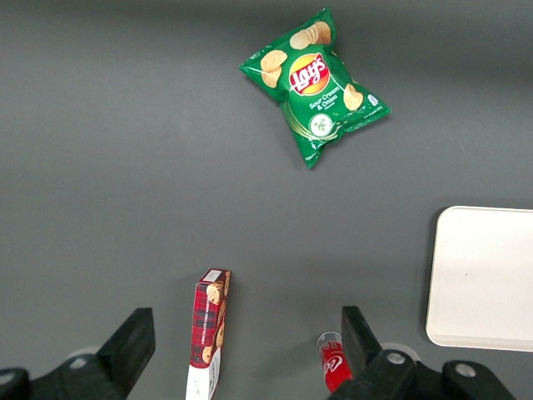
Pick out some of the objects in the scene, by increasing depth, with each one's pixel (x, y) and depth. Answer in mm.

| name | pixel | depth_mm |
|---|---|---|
| red coca-cola can | [336, 370] | 506 |
| green chip bag | [320, 102] | 515 |
| red cookie box | [211, 291] | 527 |
| white tray | [481, 287] | 599 |

